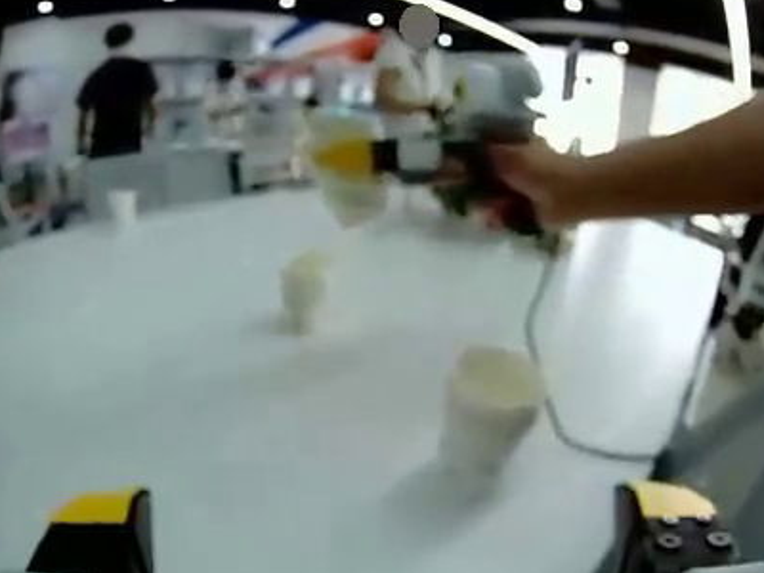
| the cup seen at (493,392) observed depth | 268 millimetres |
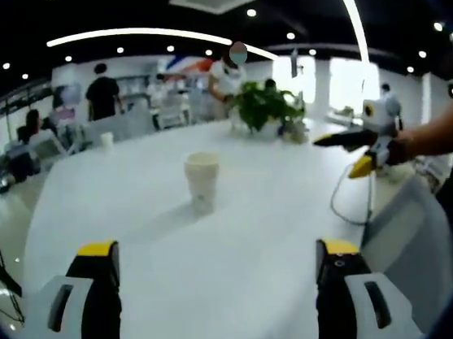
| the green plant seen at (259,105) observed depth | 812 millimetres |
